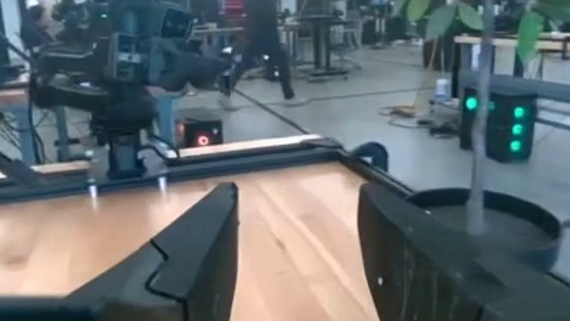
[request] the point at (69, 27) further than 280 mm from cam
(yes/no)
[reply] Yes
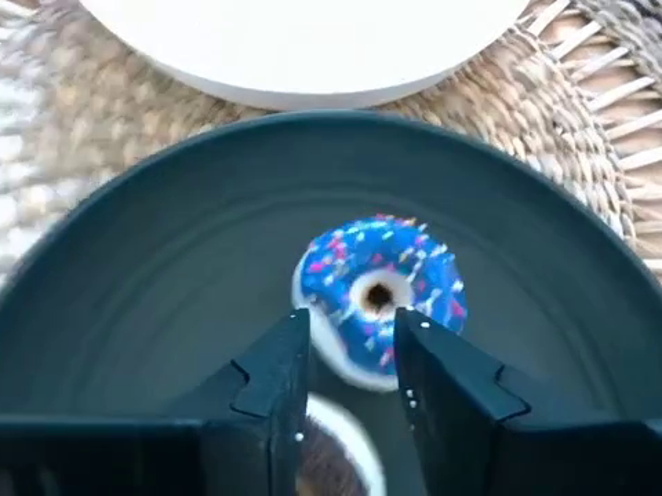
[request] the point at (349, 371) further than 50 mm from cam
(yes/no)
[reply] Yes
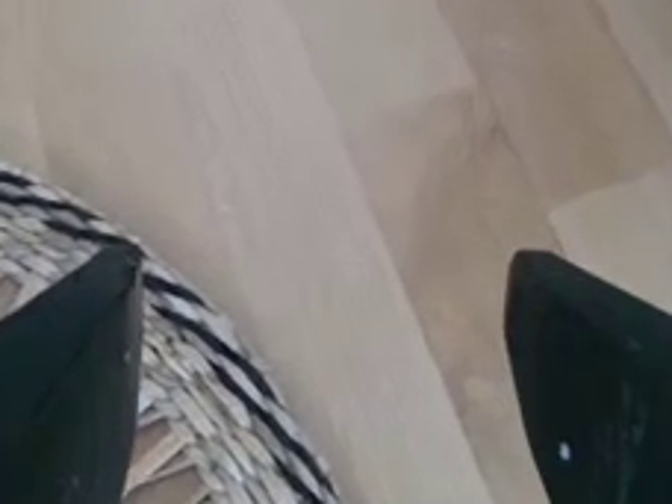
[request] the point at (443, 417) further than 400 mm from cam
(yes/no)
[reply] No
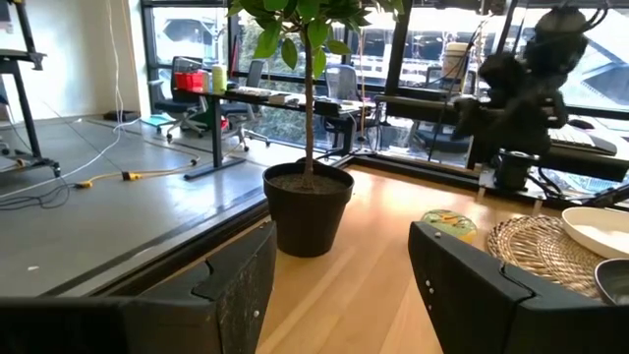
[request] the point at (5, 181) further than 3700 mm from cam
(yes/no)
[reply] No
